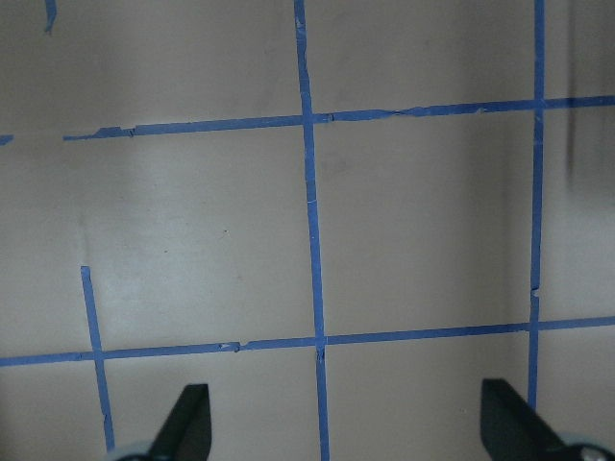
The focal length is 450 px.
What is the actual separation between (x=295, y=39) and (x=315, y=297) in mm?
267

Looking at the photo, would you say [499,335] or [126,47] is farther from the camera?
[499,335]

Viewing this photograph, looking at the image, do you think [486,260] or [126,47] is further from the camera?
[486,260]

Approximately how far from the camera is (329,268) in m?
0.483

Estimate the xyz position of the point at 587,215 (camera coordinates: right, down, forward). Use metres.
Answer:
(0.298, -0.016, 0.477)

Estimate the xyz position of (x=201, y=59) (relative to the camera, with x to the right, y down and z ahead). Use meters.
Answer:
(-0.108, -0.171, 0.446)

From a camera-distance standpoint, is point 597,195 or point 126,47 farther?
point 597,195

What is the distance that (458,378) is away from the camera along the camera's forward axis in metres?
0.506

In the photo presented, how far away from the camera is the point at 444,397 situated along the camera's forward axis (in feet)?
1.672

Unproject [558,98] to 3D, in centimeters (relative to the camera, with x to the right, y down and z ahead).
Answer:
(25.6, -13.6, 45.7)

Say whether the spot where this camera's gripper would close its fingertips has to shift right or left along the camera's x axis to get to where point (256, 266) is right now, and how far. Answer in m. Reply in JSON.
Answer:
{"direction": "left", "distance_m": 0.069}

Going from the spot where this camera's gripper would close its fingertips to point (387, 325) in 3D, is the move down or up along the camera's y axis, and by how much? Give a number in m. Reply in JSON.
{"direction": "down", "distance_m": 0.047}

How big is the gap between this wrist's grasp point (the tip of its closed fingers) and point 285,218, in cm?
32.3

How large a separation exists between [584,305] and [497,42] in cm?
30.0

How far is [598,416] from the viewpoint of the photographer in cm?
51.7

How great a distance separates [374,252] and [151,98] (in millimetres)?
279

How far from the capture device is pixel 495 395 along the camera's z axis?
134 millimetres

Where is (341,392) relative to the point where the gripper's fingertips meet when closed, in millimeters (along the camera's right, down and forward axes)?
(25, 126, 347)

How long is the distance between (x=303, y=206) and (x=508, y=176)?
218mm

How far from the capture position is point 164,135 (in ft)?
1.502

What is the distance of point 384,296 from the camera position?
1.604 feet

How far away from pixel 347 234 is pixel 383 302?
0.086 m

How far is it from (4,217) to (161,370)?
233 millimetres

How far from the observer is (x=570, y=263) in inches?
19.13

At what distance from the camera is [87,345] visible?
0.494 metres
